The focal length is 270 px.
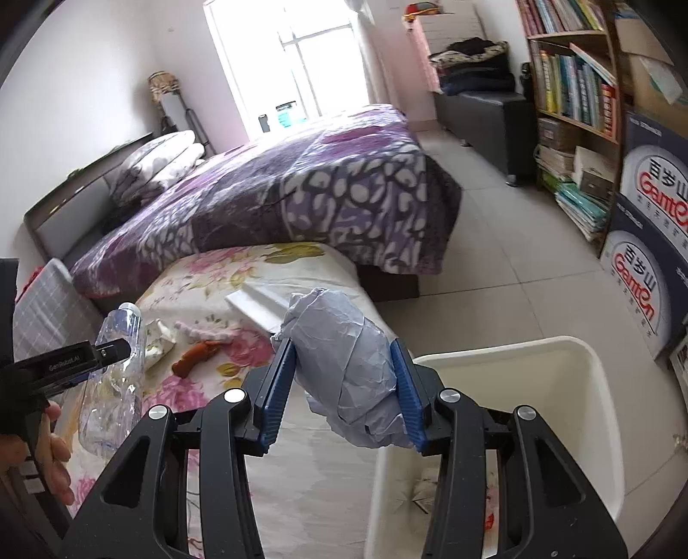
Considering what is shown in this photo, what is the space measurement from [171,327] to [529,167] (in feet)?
4.283

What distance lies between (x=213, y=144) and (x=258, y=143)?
58.08 inches

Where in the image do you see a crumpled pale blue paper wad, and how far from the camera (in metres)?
(344, 356), 0.107 metres

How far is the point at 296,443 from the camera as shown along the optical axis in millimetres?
206

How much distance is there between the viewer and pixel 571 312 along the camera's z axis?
0.464 m

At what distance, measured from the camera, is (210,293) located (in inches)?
16.34

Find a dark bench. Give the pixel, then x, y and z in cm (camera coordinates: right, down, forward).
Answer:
[486, 117], at (64.2, -73.7, 89.7)

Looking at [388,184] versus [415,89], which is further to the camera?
[415,89]

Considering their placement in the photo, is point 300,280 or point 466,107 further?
point 466,107

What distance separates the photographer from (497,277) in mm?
623

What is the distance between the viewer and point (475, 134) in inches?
45.93

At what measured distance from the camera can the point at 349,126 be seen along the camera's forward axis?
0.822 meters

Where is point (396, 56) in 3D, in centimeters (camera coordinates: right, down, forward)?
(44.6, -191.5, 161.7)

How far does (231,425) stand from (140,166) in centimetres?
188.0

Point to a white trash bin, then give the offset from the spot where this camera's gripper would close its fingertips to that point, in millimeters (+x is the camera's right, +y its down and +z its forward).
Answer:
(536, 377), offset (207, 68, 88)

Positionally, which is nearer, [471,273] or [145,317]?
[145,317]

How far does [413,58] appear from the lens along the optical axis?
5.289 ft

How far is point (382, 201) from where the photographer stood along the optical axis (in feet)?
1.450

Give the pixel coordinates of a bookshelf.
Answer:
[576, 86]

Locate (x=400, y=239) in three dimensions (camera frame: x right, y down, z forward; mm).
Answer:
(96, -71, 445)

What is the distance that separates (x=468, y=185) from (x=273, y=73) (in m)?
2.202
